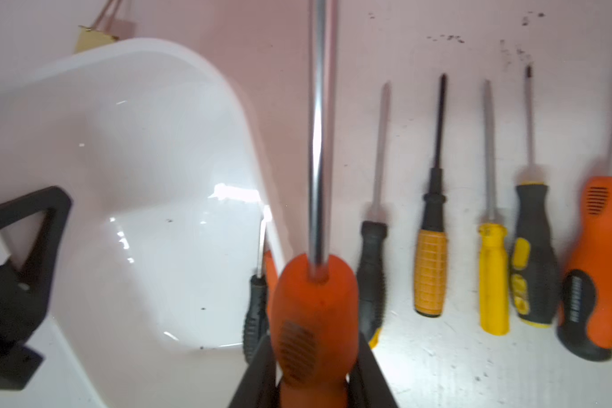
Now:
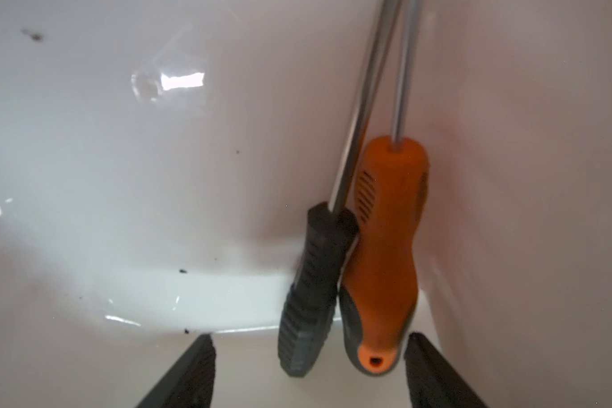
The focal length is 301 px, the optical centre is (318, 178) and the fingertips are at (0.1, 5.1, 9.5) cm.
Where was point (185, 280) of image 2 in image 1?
[204, 315]
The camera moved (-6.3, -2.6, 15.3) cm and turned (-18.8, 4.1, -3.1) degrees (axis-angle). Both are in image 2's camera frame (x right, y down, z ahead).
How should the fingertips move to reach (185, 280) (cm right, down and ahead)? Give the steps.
Match in image 1: (204, 315)
Lens distortion: small, but non-square pixels can throw off triangulation
Depth ≈ 12.4 cm
Right of the camera ≈ -5.5 cm
Down from the camera ≈ 3.9 cm
From the fingertips = (right, down, depth) − fingertips = (-5.5, 3.9, 12.4) − (0.1, 5.1, 9.5) = (-5.6, -1.2, 2.9) cm
Between the fingers? no
